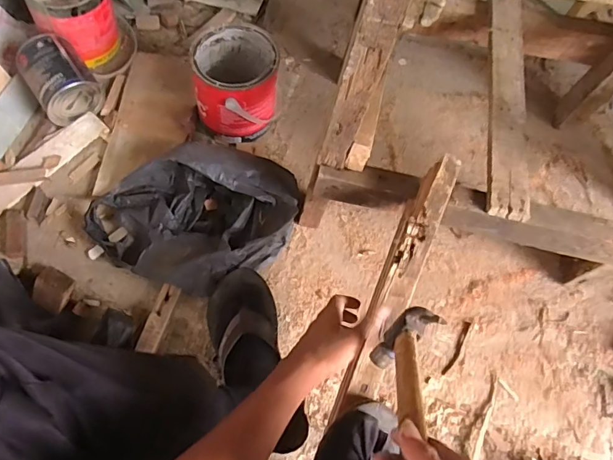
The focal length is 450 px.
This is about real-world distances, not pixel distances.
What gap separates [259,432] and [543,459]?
1.744ft

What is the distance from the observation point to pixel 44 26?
0.786 meters

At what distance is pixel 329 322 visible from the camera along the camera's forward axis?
558 millimetres

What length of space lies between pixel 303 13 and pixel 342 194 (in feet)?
1.966

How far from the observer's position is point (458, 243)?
0.828 meters

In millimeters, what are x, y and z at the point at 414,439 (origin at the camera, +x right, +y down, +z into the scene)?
(76, 151, 339)

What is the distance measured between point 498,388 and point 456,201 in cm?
31.1

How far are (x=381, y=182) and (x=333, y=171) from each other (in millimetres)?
67

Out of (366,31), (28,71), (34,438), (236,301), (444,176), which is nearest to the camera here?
(34,438)

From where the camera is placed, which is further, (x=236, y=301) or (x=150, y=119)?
(x=150, y=119)

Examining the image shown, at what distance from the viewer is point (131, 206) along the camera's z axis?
744 mm

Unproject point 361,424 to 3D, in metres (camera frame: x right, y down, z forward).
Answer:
(0.061, 0.224, 0.534)

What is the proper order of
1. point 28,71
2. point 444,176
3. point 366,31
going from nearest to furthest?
point 366,31, point 444,176, point 28,71

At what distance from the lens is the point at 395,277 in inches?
22.47

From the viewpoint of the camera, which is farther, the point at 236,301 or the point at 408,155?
the point at 408,155

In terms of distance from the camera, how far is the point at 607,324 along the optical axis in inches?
31.43

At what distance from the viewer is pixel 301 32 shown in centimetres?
101.6

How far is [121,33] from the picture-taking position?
0.912 m

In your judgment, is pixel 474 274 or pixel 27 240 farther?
pixel 474 274

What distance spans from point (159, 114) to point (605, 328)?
871 millimetres

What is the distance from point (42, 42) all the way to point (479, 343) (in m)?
0.908

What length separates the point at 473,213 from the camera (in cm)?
63.7

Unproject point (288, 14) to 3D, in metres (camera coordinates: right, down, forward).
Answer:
(-0.044, -0.492, 1.011)
